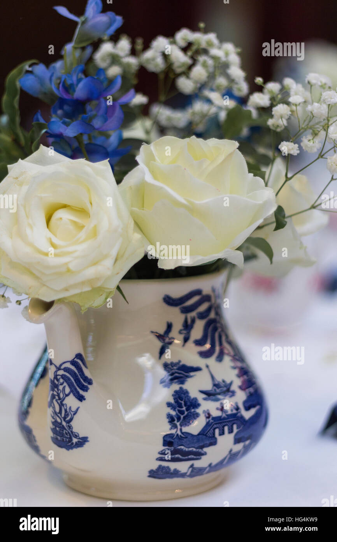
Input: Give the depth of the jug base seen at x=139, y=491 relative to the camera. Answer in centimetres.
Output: That's 43.9cm.
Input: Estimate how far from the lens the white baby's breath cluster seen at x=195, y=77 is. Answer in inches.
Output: 18.8in.
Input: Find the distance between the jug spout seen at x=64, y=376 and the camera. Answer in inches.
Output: The jug spout seen at x=64, y=376 sits about 16.5in away.
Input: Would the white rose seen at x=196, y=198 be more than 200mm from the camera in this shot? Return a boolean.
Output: True
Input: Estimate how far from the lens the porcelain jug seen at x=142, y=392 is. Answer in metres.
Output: About 0.425m from the camera.
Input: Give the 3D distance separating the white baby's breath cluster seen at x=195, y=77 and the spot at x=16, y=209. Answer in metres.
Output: It comes to 0.155m.
